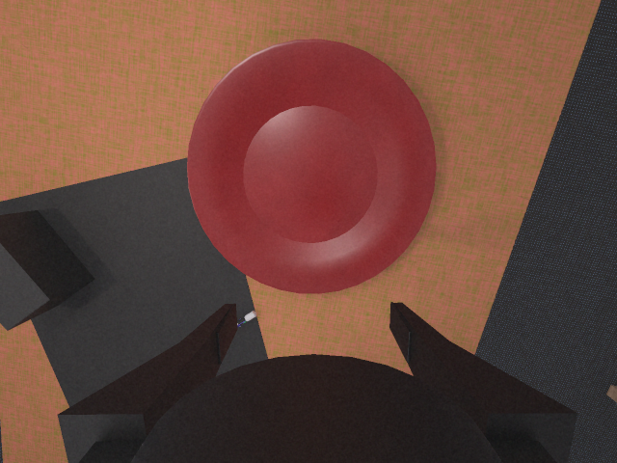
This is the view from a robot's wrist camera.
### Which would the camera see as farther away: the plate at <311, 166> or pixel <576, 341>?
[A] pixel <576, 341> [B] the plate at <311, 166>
A

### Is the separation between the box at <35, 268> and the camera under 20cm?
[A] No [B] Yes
A

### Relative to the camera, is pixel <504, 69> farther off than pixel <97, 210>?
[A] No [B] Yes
A

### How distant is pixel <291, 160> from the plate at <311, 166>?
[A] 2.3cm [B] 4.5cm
A

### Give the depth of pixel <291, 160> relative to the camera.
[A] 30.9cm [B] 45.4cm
A

